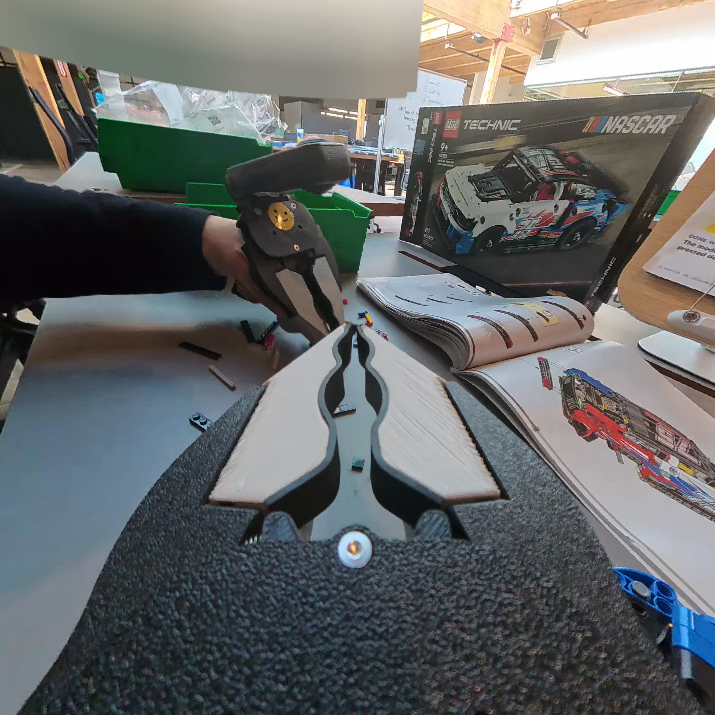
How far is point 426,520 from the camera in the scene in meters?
0.059

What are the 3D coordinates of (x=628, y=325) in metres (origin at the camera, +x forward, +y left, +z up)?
(0.457, -0.413, 0.049)

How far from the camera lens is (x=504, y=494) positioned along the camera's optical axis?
0.065m

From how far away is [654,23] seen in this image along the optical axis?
4.456m

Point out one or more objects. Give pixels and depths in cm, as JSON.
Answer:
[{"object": "thick open instruction booklet", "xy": [503, 336], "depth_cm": 29.8}, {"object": "dark printed lego set box", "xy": [541, 185], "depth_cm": 45.7}]

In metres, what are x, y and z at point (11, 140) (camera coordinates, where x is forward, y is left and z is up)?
(3.506, 4.046, 2.531)

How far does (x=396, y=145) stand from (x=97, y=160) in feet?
8.804

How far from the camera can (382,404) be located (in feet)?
0.299

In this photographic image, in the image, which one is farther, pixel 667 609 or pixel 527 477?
pixel 667 609

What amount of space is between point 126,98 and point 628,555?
0.864 metres

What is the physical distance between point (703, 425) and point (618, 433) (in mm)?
96

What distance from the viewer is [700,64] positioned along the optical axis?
4137mm

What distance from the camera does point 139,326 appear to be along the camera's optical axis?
331mm

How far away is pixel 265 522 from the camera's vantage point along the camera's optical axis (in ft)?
0.195

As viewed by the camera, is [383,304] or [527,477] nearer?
[527,477]

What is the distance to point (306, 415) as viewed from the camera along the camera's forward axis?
8.4 cm

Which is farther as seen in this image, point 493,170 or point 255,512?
point 493,170

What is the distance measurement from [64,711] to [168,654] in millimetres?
13
